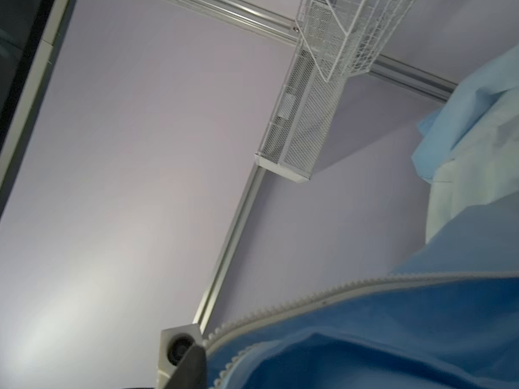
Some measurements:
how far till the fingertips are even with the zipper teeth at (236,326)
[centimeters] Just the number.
2.2
